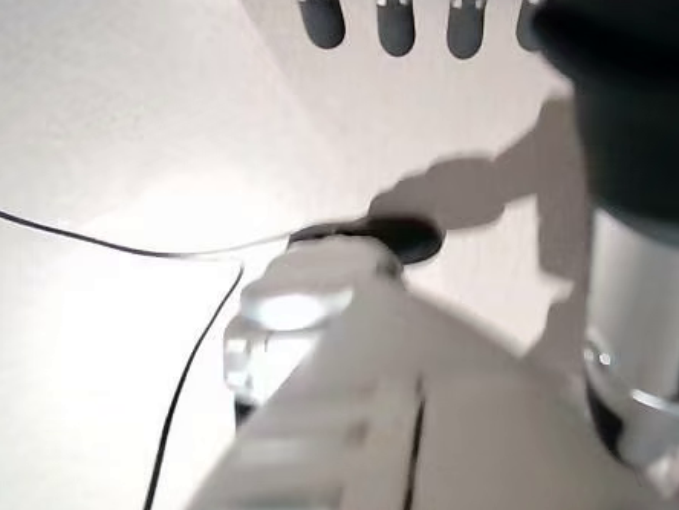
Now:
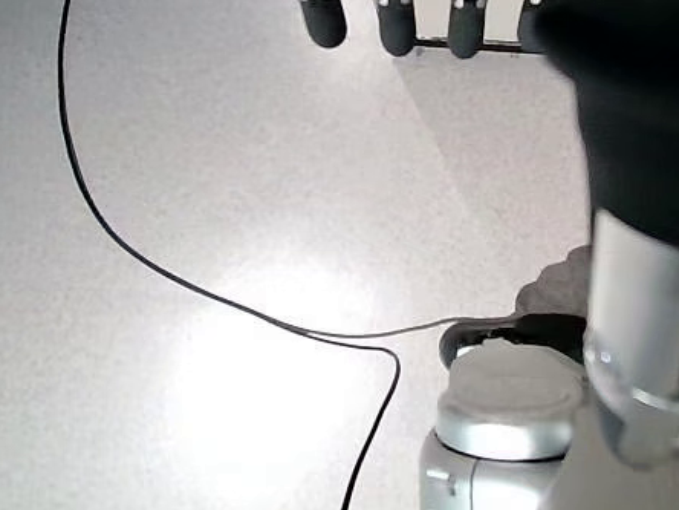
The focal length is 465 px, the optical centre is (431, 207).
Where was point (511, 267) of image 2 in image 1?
[359, 178]
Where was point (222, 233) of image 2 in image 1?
[44, 162]
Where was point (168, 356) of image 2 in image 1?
[0, 290]
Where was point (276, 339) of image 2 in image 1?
[113, 261]
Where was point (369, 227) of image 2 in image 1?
[208, 149]
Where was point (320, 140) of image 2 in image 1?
[147, 59]
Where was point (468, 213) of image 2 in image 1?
[310, 132]
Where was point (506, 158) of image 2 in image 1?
[345, 77]
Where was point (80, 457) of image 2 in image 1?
out of view
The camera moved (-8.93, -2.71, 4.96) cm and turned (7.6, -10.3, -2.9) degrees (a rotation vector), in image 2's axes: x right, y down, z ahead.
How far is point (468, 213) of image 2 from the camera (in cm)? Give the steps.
Same point in image 1: (310, 132)
Lens distortion: small
With the camera's turn undone = (310, 132) rotated by (-7.6, 10.3, 2.9) degrees = (399, 192)
Parallax in x = 399 - 468 = -69 px
Pixels from centre = 399 - 431 = -32 px
Depth = (focal length × move right - pixels from centre × move ahead) / parallax = (465 × (-8.93) - (-32) × 4.96) / (-69) = (-4152.45 - (-158.72)) / (-69) = -3993.73 / (-69) = 57.9 cm
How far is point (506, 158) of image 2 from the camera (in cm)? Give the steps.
Same point in image 1: (345, 77)
Lens distortion: small
With the camera's turn undone = (345, 77) rotated by (-7.6, 10.3, 2.9) degrees = (436, 141)
Parallax in x = 436 - 506 = -70 px
Pixels from centre = 436 - 431 = 5 px
Depth = (focal length × move right - pixels from centre × move ahead) / parallax = (465 × (-8.93) - 5 × 4.96) / (-70) = (-4152.45 - 24.8) / (-70) = -4177.25 / (-70) = 59.7 cm
